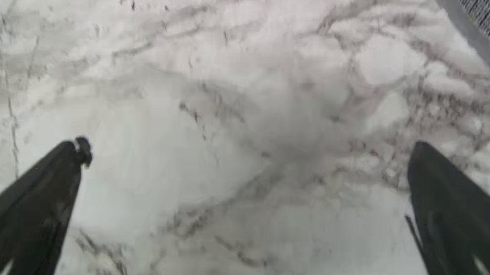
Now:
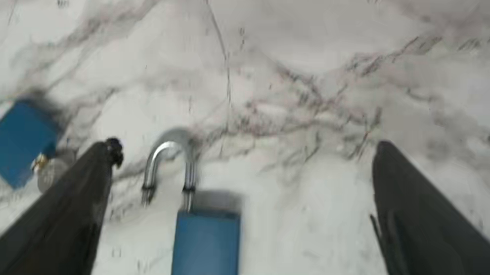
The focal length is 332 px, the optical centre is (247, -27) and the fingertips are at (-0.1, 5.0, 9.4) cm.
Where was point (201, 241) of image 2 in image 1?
out of view
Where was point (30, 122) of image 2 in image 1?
out of view
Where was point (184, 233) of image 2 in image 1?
out of view
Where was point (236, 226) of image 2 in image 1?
out of view
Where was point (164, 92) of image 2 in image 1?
out of view
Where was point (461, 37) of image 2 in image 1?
[303, 173]
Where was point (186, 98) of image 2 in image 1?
out of view
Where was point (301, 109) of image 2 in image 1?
out of view
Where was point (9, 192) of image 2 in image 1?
out of view
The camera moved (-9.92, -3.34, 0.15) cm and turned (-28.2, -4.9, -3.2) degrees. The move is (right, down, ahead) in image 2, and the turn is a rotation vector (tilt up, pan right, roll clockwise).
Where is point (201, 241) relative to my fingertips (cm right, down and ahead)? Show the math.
Match in image 1: out of view, so can't triangulate
Depth by eye ≈ 18.4 cm
Right of the camera ≈ -2.6 cm
Down from the camera ≈ 14.0 cm
From the fingertips = (right, down, depth) - fingertips = (-2.6, 14.0, 18.4) - (-0.1, 5.0, 9.4) = (-2.5, 9.0, 9.0) cm
Between the fingers? no
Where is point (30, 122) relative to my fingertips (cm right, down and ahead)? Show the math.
Match in image 1: out of view, so can't triangulate
Depth by eye ≈ 20.6 cm
Right of the camera ≈ -13.5 cm
Down from the camera ≈ 8.7 cm
From the fingertips = (right, down, depth) - fingertips = (-13.5, 8.7, 20.6) - (-0.1, 5.0, 9.4) = (-13.4, 3.7, 11.2) cm
Between the fingers? no
